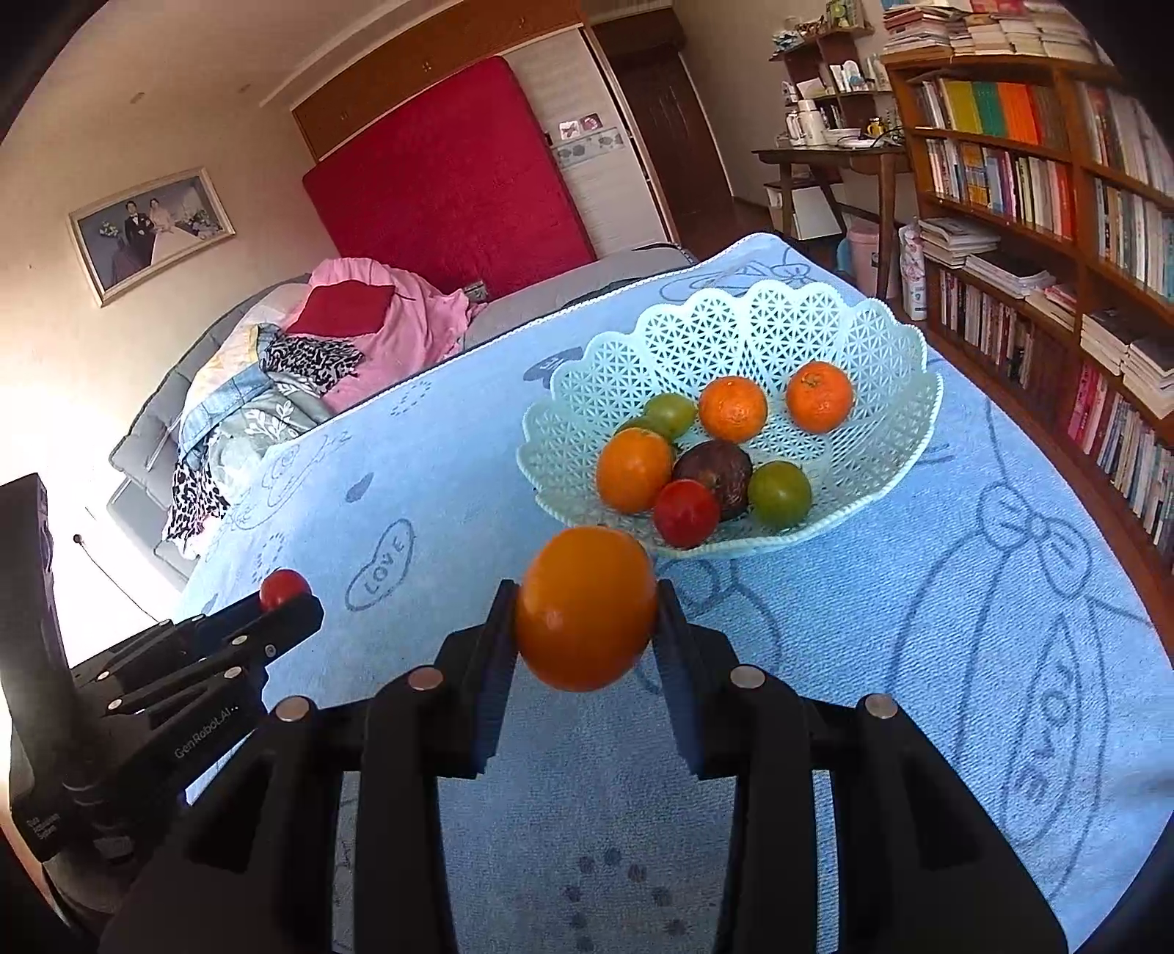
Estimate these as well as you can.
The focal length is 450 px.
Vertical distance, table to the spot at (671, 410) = 0.7 inches
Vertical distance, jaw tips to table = 2.7 inches
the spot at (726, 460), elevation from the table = 1.1 inches
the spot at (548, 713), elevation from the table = 0.0 inches
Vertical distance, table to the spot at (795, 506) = 0.8 inches
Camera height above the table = 6.9 inches
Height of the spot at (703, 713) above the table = 3.7 inches
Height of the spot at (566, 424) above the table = 1.3 inches
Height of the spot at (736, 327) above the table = 0.9 inches
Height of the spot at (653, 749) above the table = 0.0 inches
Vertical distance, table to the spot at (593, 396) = 1.0 inches
